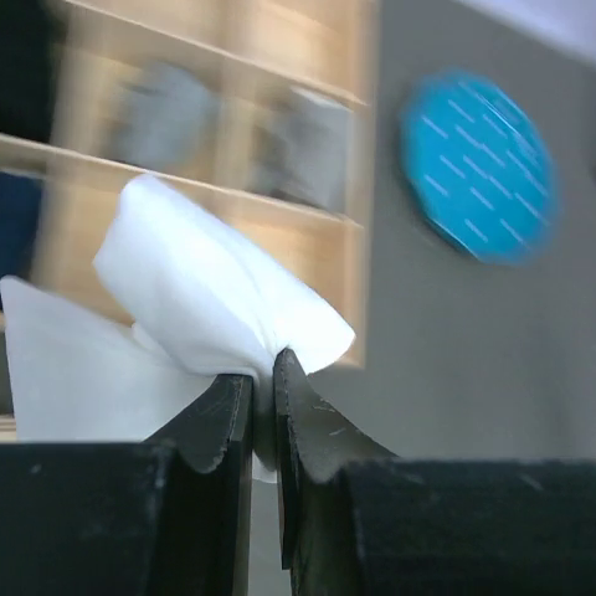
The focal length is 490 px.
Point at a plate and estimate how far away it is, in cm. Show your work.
Pixel: (478, 168)
Edges: (432, 76), (522, 256)
Apparent span = √((522 - 432)² + (256 - 76)²) = 201 px
Actual span ≈ 21.6 cm
Distance = focal length × actual span / apparent span = 490 × 21.6 / 201 = 52.7 cm
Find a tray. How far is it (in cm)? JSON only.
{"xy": [267, 37], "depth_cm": 43.8}
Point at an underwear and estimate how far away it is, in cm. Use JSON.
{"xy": [206, 299], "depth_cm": 13.0}
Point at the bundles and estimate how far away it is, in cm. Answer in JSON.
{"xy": [162, 114], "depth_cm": 35.1}
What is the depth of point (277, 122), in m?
0.406
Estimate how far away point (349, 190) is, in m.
0.384
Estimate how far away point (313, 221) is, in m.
0.388
